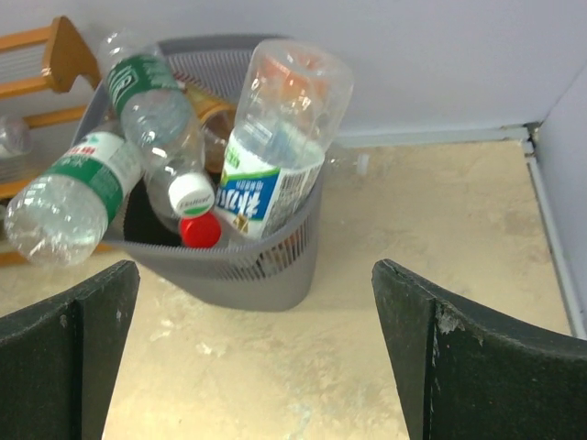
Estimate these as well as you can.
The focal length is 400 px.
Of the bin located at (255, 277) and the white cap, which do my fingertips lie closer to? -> white cap
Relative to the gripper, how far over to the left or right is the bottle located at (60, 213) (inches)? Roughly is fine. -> left by 5
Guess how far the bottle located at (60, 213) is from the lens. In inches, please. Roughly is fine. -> 11
